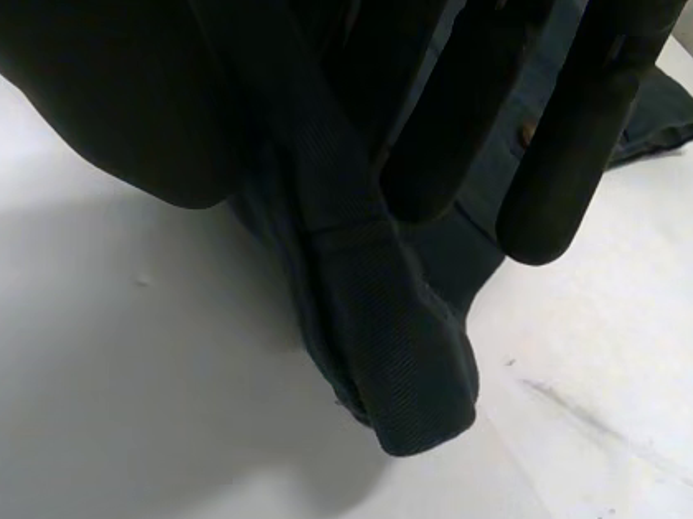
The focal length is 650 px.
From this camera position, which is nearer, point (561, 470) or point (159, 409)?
point (159, 409)

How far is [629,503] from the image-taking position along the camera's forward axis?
0.198 metres

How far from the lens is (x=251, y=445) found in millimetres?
138

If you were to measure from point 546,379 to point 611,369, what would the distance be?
3.8 cm

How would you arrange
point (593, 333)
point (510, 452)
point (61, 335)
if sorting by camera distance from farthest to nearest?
1. point (593, 333)
2. point (510, 452)
3. point (61, 335)

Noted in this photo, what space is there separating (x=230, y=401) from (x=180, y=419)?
12 mm

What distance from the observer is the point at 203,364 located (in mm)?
141

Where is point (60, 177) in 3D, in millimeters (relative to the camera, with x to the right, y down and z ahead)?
(-66, -19, 148)

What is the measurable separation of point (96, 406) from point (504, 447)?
0.110m

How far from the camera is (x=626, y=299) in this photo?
26.8 cm

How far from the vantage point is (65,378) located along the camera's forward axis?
126mm

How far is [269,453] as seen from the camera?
14.0cm

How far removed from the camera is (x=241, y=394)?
143 millimetres

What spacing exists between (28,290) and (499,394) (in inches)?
5.10

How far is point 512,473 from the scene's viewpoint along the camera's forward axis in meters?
0.177

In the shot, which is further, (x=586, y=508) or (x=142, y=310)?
(x=586, y=508)

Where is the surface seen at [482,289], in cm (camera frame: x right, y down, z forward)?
(4.5, 1.0, 21.6)

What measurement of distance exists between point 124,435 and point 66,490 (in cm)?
1.4

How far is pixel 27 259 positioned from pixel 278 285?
0.189 feet

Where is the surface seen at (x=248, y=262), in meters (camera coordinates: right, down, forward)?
(-0.024, 0.001, 0.161)

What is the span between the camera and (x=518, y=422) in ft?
0.624

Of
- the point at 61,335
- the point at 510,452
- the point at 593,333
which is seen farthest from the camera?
the point at 593,333
